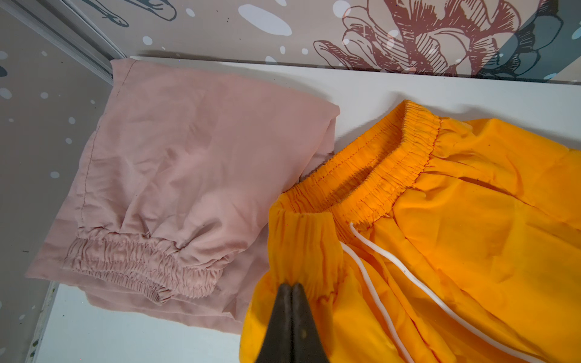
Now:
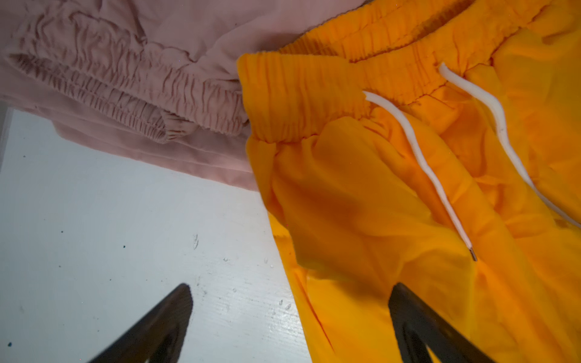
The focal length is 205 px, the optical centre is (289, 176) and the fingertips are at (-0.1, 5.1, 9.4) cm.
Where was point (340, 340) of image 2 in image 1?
out of view
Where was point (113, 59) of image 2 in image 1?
[127, 254]
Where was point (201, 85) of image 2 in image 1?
[182, 269]
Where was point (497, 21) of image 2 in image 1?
[389, 185]
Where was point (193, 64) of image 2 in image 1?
[178, 253]
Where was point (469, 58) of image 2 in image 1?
[373, 214]
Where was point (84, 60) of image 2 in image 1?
[108, 263]
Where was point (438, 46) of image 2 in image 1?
[345, 211]
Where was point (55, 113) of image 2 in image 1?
[87, 288]
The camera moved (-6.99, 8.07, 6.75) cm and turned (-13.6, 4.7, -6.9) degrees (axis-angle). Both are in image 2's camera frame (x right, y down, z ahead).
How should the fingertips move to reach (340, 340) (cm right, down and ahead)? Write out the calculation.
Match in image 1: out of view, so can't triangulate
Depth by eye ≈ 12.3 cm
Right of the camera ≈ 3.1 cm
Down from the camera ≈ 9.2 cm
Offset = (right, down, depth) - fingertips = (3.1, 9.2, 12.3) - (-0.1, 5.1, 9.4) = (3.2, 4.1, 2.9) cm
Between the fingers? no
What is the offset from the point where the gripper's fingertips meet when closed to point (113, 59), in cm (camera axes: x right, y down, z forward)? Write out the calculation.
Match in image 1: (127, 254)
Lens distortion: small, but non-square pixels can throw off triangulation
Depth by eye ≈ 14.1 cm
Right of the camera ≈ -12.1 cm
Down from the camera ≈ -7.6 cm
Offset = (right, down, depth) - fingertips = (-12.1, -7.6, 14.1) - (-0.1, 5.1, 9.4) = (-12.0, -12.7, 4.7) cm
Between the fingers? no
